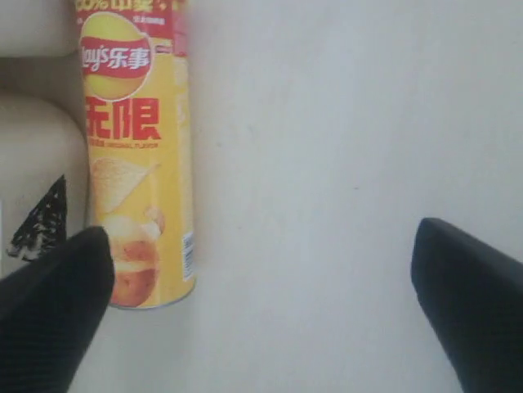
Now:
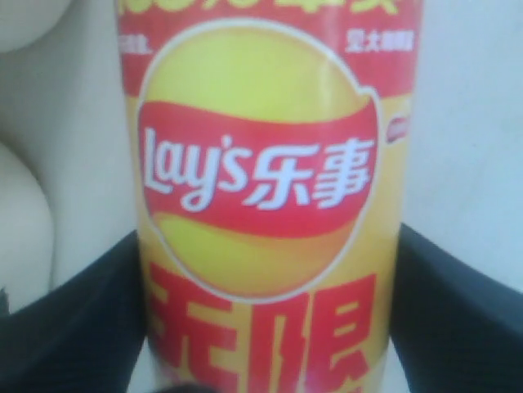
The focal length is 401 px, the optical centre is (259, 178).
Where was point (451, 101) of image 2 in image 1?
[263, 56]
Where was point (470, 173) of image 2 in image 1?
[279, 90]
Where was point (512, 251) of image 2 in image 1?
[307, 126]
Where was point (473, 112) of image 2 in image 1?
[273, 59]
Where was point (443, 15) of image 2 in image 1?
[250, 17]
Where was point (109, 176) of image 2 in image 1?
hidden
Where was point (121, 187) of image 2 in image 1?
hidden
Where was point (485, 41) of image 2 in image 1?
[269, 26]
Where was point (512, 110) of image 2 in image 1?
[289, 55]
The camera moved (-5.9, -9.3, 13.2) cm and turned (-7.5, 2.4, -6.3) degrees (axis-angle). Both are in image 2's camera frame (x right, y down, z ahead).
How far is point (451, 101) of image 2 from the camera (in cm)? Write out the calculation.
In image 1: (263, 56)
Lens distortion: small
Without the rotation = (263, 56) rotated by (7.5, -2.4, 6.3) degrees = (263, -4)
Disparity in x = 263 - 451 = -188 px
Pixels from centre = 263 - 259 = 4 px
Depth = (focal length * move right - pixels from centre * move ahead) / disparity = (401 * (-5.9) - 4 * 13.2) / (-188) = (-2365.9 - 52.8) / (-188) = -2418.7 / (-188) = 12.9 cm
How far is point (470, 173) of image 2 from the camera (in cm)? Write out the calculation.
In image 1: (279, 90)
Lens distortion: small
Without the rotation = (279, 90) rotated by (7.5, -2.4, 6.3) degrees = (275, 35)
Disparity in x = 275 - 470 = -195 px
Pixels from centre = 275 - 259 = 16 px
Depth = (focal length * move right - pixels from centre * move ahead) / disparity = (401 * (-5.9) - 16 * 13.2) / (-195) = (-2365.9 - 211.2) / (-195) = -2577.1 / (-195) = 13.2 cm
